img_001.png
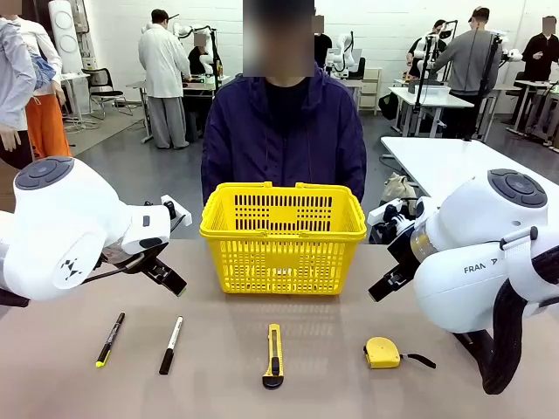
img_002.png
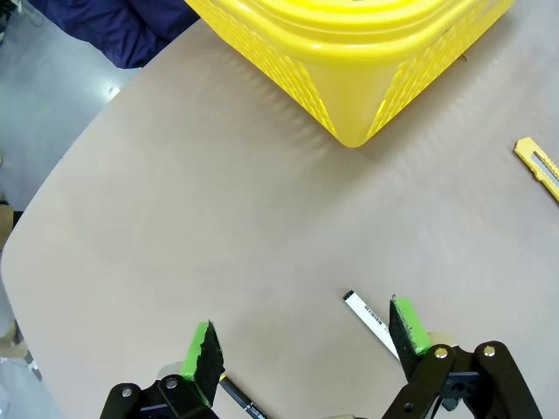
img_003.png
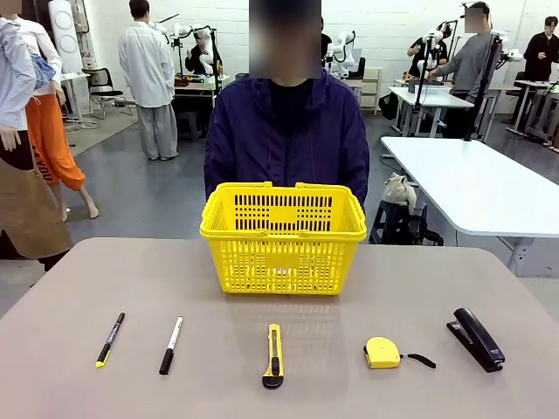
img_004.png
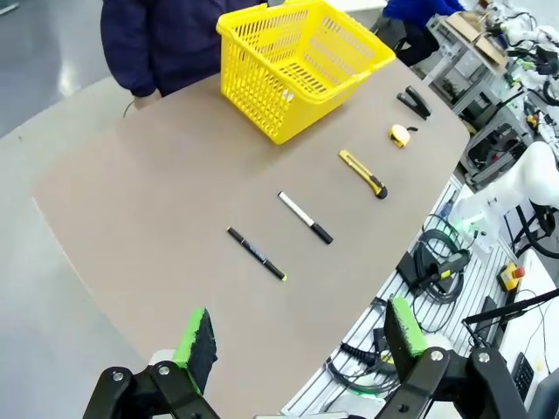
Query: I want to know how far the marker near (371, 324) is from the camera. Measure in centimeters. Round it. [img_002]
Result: It's 23cm away.
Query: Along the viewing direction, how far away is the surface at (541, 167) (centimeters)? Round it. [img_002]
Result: That's 21cm.
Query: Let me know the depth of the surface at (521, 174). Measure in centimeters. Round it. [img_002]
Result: The depth is 22cm.
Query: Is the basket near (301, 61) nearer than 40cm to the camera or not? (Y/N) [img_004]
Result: N.
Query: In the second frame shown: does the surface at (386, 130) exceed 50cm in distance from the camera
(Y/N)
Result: N.
